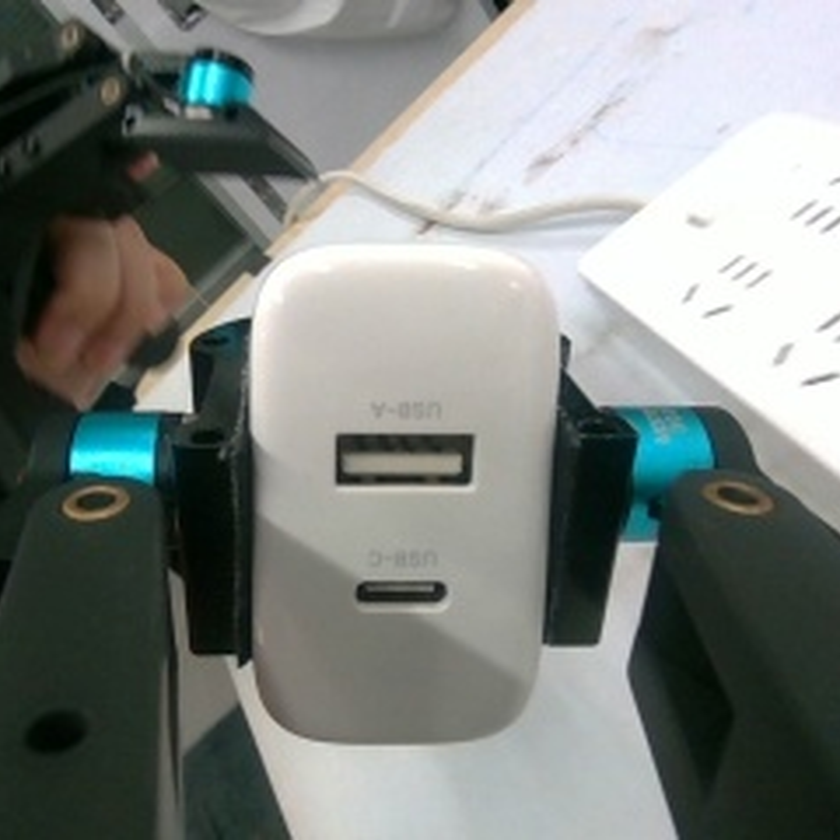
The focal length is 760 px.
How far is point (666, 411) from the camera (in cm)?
9.5
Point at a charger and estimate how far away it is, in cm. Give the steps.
Pixel: (404, 509)
Edges: (404, 246), (404, 743)
Size in pixels = 743 - 246 = 497 px
True size ≈ 5.9 cm
Distance = focal length * true size / size in pixels = 760 * 5.9 / 497 = 9.0 cm
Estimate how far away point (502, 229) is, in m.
0.383
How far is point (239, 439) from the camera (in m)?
0.085
